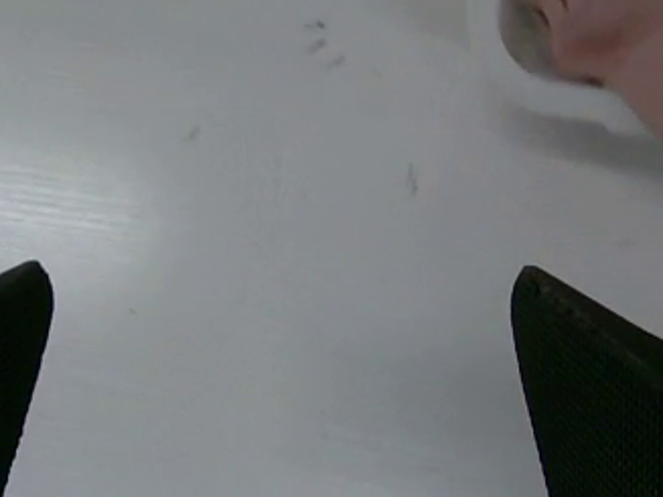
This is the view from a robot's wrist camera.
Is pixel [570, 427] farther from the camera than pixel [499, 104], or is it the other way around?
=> pixel [499, 104]
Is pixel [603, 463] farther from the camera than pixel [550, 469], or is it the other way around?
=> pixel [550, 469]
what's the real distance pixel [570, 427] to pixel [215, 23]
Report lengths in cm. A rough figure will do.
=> 35
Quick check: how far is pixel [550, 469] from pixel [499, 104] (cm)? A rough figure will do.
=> 32
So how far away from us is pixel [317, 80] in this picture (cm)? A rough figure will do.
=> 42
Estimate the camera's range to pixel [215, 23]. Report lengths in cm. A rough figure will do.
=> 42
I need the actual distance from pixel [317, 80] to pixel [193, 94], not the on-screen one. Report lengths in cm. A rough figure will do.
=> 7
